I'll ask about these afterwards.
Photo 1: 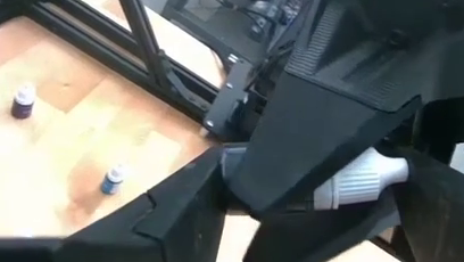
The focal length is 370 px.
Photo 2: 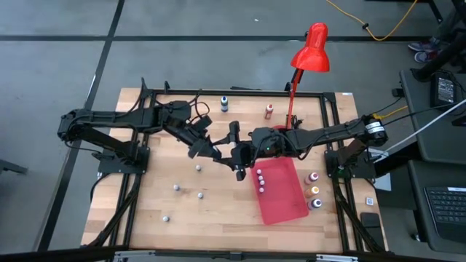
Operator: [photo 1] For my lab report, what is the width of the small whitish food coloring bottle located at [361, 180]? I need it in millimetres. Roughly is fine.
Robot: 11 millimetres wide.
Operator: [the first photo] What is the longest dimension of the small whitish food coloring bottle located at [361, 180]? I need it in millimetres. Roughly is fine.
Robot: Around 25 millimetres, longest side.
